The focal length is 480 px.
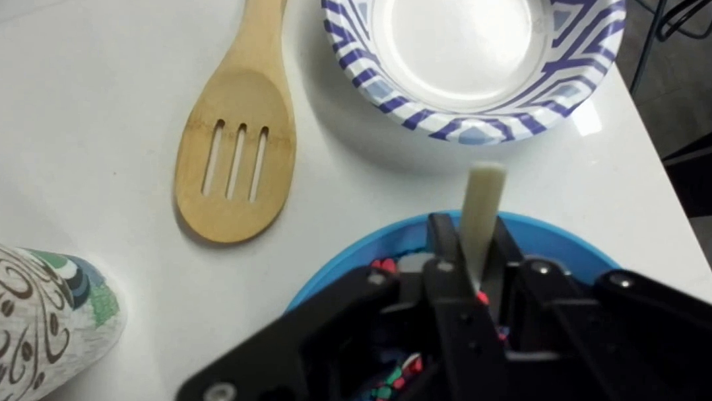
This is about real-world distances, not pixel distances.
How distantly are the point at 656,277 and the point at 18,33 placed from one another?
0.37m

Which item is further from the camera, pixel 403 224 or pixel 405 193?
pixel 405 193

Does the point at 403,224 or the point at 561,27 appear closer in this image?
the point at 403,224

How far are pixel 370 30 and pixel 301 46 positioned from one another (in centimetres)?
3.9

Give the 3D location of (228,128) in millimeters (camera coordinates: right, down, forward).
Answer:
(-67, -38, 260)

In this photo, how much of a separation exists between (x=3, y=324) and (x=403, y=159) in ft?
0.60

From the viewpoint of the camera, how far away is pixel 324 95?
0.27 meters

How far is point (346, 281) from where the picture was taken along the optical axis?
12.0 centimetres

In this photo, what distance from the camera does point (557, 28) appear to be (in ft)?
0.86

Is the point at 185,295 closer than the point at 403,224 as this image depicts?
No

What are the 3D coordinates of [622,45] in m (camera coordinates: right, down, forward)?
(0.647, -0.377, 1.151)

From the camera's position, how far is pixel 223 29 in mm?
271

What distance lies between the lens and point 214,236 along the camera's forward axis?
25.0 centimetres

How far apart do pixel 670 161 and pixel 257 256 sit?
2.700 ft

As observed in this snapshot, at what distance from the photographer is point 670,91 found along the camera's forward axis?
3.769 feet

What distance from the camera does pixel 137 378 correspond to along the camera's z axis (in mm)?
249

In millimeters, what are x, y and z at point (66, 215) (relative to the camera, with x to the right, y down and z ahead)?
(-151, 8, 260)

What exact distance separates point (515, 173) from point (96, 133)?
226mm

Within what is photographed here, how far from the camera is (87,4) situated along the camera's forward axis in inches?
10.80

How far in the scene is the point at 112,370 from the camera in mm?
250

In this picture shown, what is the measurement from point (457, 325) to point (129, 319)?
0.693 feet
